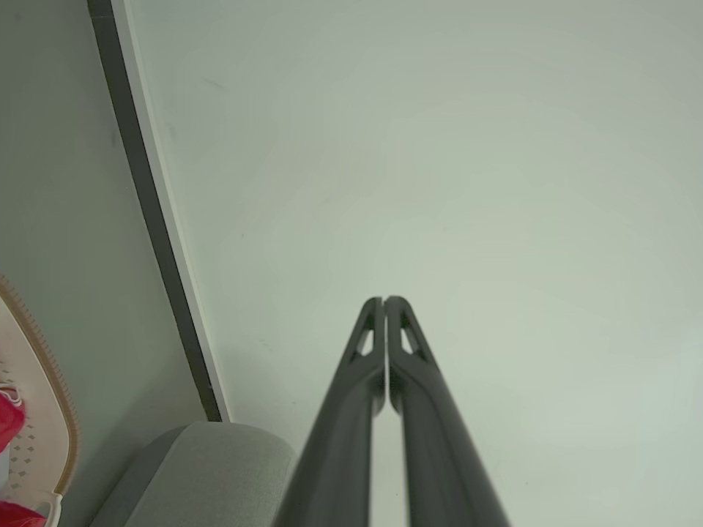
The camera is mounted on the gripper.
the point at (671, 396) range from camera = 82 centimeters
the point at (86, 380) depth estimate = 62 centimeters
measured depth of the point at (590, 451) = 93 centimeters
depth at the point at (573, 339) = 79 centimeters
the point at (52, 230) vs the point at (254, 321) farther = the point at (254, 321)
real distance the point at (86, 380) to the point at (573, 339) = 99 centimeters
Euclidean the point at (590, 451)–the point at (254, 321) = 101 centimeters
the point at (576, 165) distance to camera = 63 centimeters
